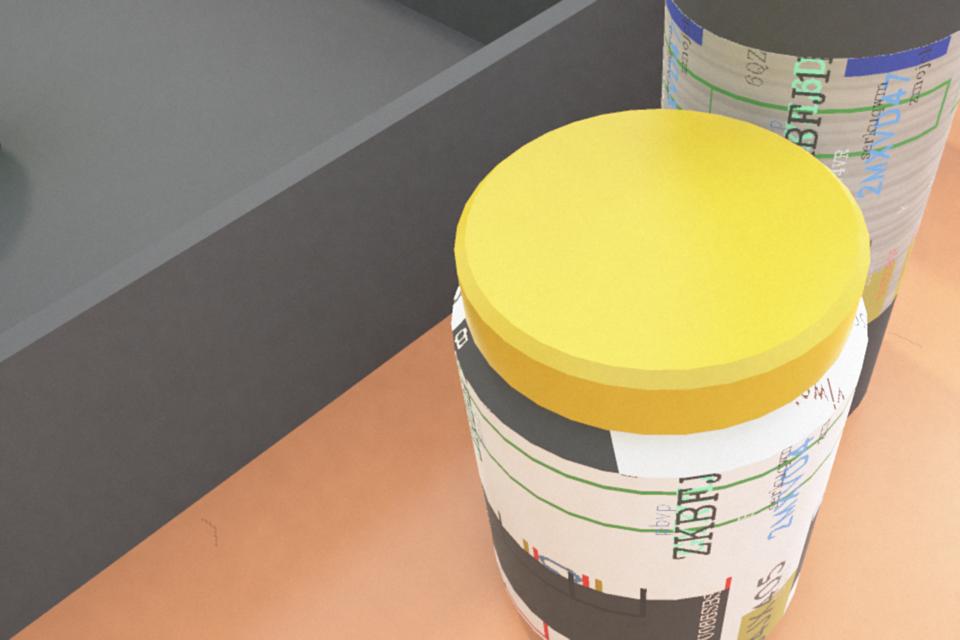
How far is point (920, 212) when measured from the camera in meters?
0.200

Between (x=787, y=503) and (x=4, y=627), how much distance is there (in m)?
0.188

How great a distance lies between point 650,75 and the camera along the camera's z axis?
0.978ft

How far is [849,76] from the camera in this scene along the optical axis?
16.3 centimetres

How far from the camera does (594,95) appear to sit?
28.3 cm

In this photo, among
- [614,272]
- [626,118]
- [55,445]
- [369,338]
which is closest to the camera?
[614,272]

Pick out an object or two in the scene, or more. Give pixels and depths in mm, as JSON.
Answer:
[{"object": "jar", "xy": [657, 369], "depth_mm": 131}]

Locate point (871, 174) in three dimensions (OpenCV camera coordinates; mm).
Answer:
(76, -28, 180)

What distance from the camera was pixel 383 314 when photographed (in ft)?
0.874

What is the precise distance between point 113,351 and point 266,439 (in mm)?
61

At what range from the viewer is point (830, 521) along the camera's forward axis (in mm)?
227

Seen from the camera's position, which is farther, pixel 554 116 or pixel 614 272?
pixel 554 116

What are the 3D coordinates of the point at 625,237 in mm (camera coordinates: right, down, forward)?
(24, -13, 150)

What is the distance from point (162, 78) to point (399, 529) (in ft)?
0.828

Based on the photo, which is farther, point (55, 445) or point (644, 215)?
point (55, 445)

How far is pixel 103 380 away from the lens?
0.689ft

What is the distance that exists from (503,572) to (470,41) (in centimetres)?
25.1

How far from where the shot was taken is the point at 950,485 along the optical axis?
0.230 metres
